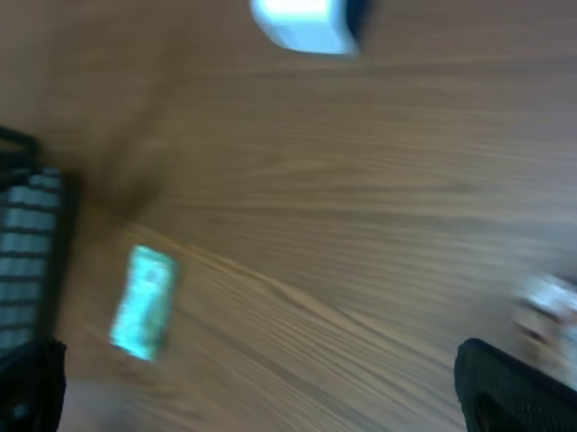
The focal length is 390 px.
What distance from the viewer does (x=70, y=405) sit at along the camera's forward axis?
56.3cm

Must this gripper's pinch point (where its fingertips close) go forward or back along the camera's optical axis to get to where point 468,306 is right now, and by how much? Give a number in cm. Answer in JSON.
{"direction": "forward", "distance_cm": 18.5}

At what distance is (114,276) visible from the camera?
0.545 metres

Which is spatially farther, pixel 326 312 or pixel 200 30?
pixel 200 30

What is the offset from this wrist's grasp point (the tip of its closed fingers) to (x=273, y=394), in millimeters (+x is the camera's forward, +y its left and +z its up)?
(266, 9, -131)

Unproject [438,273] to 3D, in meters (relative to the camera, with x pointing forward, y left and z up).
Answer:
(0.295, -0.111, -0.042)

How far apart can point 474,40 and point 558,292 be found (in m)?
0.196

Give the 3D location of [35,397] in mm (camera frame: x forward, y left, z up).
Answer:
(80, 54, -39)

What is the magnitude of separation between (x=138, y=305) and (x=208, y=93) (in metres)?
0.275

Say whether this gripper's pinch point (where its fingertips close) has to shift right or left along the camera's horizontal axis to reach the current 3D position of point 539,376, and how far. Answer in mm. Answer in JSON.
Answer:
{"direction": "right", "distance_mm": 52}

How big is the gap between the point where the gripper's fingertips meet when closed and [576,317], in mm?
209

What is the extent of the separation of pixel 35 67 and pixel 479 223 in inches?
36.88

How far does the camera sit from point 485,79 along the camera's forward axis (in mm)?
298

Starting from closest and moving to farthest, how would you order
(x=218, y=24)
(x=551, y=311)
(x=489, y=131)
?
(x=551, y=311) → (x=489, y=131) → (x=218, y=24)

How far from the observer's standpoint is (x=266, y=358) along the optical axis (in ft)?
1.219

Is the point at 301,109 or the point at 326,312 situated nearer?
the point at 326,312

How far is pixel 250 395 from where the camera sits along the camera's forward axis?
37.5cm

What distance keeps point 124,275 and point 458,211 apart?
0.435m

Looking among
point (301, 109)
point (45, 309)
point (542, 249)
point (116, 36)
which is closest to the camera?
point (542, 249)

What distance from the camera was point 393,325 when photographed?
30.7cm

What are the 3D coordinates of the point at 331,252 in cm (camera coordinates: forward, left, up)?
(34.9, -3.7, -3.3)

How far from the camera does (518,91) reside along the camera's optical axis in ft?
0.929

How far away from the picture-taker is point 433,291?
0.295 metres

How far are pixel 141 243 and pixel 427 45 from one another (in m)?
0.409

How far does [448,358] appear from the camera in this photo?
281 millimetres

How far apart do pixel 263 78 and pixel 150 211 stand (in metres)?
0.232

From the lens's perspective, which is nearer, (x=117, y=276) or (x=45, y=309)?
(x=117, y=276)
